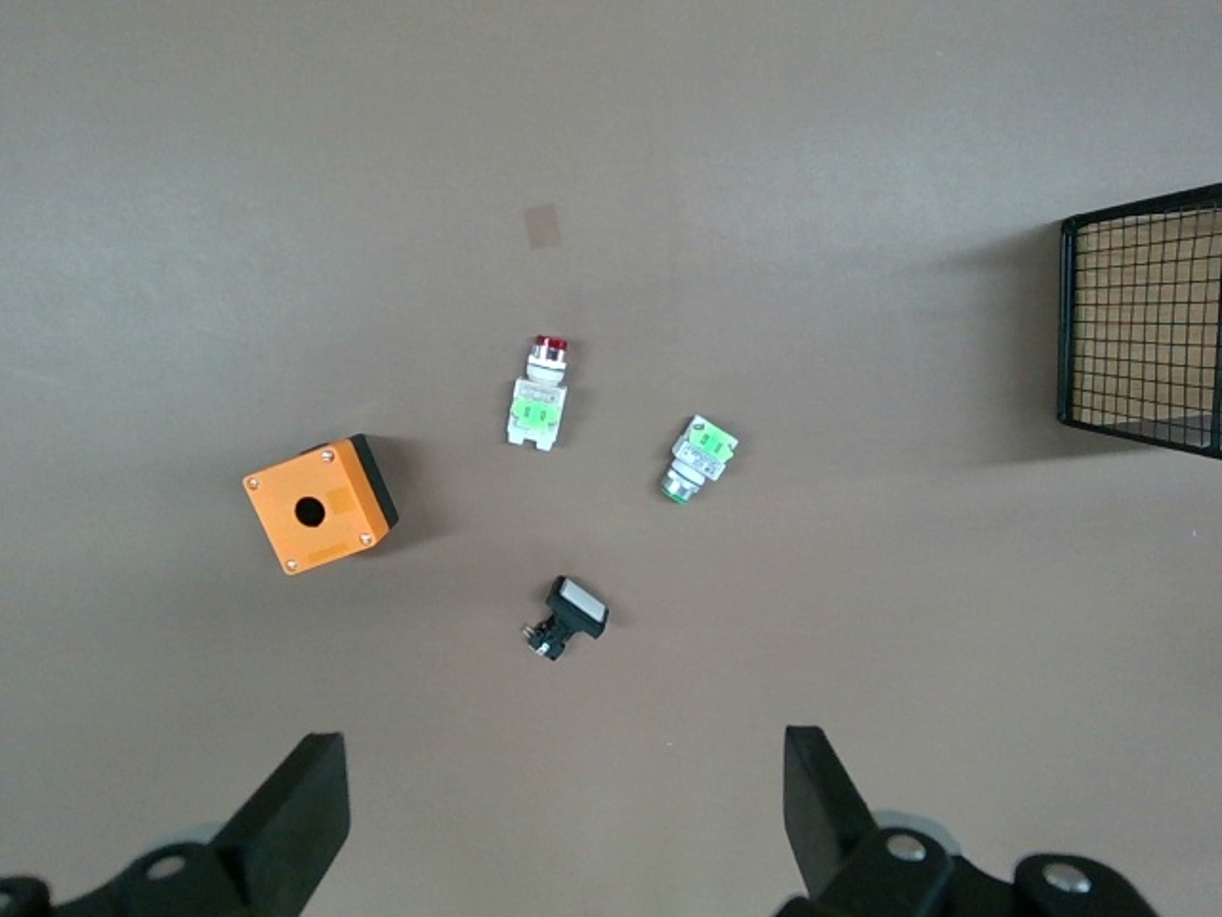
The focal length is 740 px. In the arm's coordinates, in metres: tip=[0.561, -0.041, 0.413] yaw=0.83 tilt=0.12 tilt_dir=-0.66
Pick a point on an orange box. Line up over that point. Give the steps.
Orange box: pixel (325, 507)
Spot straight below the gripper: (598, 435)
Offset right in the picture: about -0.192 m
Offset up in the picture: about -0.035 m
Picture right, in the arm's axes = (cos(yaw), sin(yaw)) = (cos(0.83), sin(0.83)) = (0.675, 0.738)
Picture up, in the arm's axes = (-sin(yaw), cos(yaw)) = (-0.738, 0.675)
Move = offset right * picture right + offset up * picture up = -0.192 * (0.675, 0.738) + (-0.035) * (-0.738, 0.675) = (-0.104, -0.165) m
New position = tip + move = (0.561, -0.041) + (-0.104, -0.165) = (0.457, -0.206) m
Length of the move = sqrt((-0.104)^2 + (-0.165)^2) = 0.195 m
Lined up to begin with (within 0.02 m)? 0.195 >= 0.02, so no
